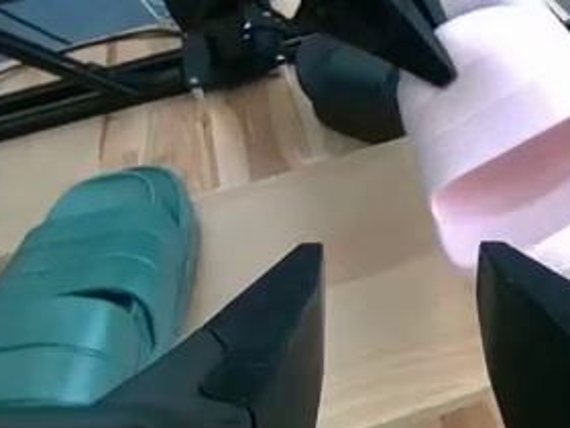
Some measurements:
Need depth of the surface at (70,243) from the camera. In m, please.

About 0.383 m

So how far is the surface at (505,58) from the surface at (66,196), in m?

About 0.285 m

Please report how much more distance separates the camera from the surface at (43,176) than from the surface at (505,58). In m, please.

About 0.479 m

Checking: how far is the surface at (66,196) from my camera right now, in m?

About 0.435 m

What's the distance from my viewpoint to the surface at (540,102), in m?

About 0.275 m

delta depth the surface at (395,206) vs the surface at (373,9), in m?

About 0.133 m

